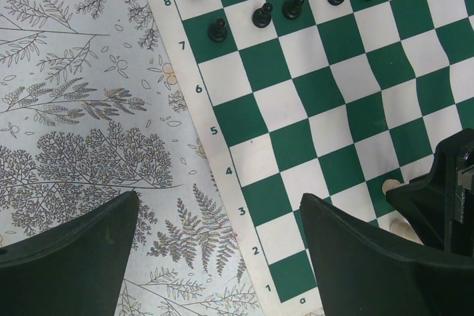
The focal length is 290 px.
**How far should you strafe to line up with the pawn seen at 261,18? In centimeters, please.**
3.2 right

**side-to-side offset of the board seen at 328,95 from fingertips
In centimeters, please.**
9.3 right

**If the hand keeps moving straight where it points, how far until the fingertips are level with the pawn seen at 261,18? In centimeters, please. Digits only.**
16.2

**By how much should the gripper move forward to bring its tips level with the board seen at 328,95? In centimeters, please. Digits only.**
12.7

